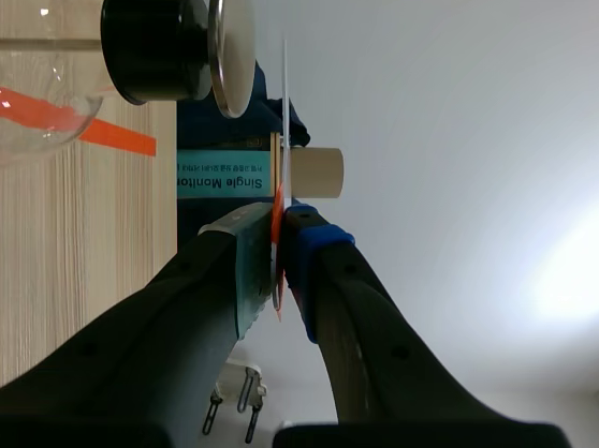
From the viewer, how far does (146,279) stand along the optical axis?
433 millimetres

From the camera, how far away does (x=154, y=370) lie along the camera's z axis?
0.067 m

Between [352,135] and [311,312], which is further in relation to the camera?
[352,135]

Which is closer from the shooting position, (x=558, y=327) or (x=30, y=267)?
(x=30, y=267)

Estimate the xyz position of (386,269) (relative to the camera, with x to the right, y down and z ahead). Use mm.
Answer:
(325, 168, 1549)

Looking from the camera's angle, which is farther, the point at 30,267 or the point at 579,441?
the point at 579,441

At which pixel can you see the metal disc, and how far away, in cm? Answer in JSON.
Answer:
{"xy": [234, 40], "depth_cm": 13.5}

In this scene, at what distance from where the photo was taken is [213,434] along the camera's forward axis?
234.6 cm

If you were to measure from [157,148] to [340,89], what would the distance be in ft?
2.179

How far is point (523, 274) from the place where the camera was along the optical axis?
1.501 metres

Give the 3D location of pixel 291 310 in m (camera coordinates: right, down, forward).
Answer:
(-0.032, 0.364, 1.790)

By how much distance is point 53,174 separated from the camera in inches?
11.26

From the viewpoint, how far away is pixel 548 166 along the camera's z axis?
44.56 inches

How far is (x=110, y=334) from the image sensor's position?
68 millimetres

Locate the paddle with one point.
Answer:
(283, 115)

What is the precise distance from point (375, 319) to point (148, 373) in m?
0.037

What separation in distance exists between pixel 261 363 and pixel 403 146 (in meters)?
1.475

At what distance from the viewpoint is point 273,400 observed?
7.939ft

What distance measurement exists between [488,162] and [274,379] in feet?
5.499
